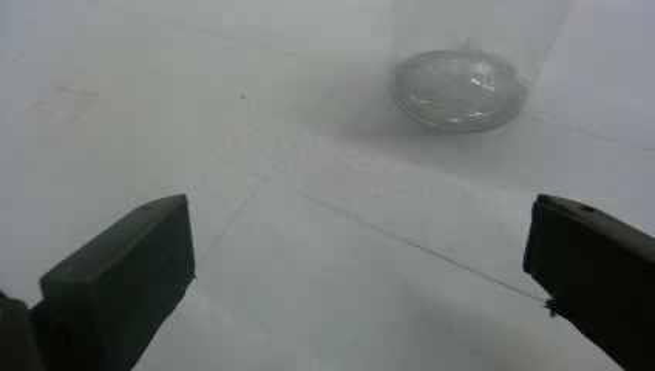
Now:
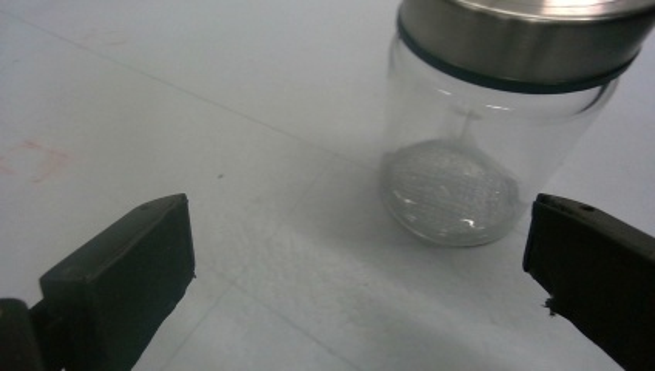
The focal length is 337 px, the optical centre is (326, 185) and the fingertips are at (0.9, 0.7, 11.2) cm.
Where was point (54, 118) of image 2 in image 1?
[79, 65]
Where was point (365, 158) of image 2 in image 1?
[376, 69]
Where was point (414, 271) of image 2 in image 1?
[429, 154]
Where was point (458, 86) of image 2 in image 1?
out of view
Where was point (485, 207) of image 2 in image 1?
[491, 98]
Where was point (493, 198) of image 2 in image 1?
[497, 89]
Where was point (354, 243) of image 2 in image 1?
[372, 138]
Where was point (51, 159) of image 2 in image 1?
[84, 99]
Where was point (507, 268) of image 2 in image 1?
[513, 145]
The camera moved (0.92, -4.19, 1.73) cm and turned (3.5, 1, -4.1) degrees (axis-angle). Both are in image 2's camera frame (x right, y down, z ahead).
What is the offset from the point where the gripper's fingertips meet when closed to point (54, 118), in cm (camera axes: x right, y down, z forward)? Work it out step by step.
Same point in image 1: (79, 65)
Lens distortion: small
Without the rotation = (79, 65) rotated by (-3.5, -1, 4.1) degrees = (84, 69)
Disparity in y = 69 - 118 = -49 px
Pixels from centre = 69 - 185 = -116 px
Depth = (focal length * move down - pixels from centre * move ahead) / disparity = (337 * (-4.19) - (-116) * 1.73) / (-49) = (-1412.03 - (-200.68)) / (-49) = -1211.35 / (-49) = 24.7 cm
Right of the camera: about -20.2 cm
Down from the camera: about -5.0 cm
Offset = (right, down, depth) - fingertips = (-20.2, -5.0, 24.7) - (0.9, 0.7, 11.2) = (-21.1, -5.7, 13.5) cm
Between the fingers? no
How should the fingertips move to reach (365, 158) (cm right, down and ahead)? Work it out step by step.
Same point in image 1: (376, 69)
Lens distortion: small
Without the rotation = (376, 69) rotated by (-3.5, -1, 4.1) degrees = (376, 95)
Disparity in y = 95 - 158 = -63 px
Pixels from centre = 95 - 185 = -90 px
Depth = (focal length * move down - pixels from centre * move ahead) / disparity = (337 * (-4.19) - (-90) * 1.73) / (-63) = (-1412.03 - (-155.7)) / (-63) = -1256.33 / (-63) = 19.9 cm
Right of the camera = (x - centre x) * depth / focal length = (365 - 326) * 19.9 / 337 = 2.3 cm
Down from the camera = (y - centre y) * depth / focal length = (158 - 185) * 19.9 / 337 = -1.6 cm
Offset = (right, down, depth) - fingertips = (2.3, -1.6, 19.9) - (0.9, 0.7, 11.2) = (1.4, -2.3, 8.7) cm
Between the fingers? no
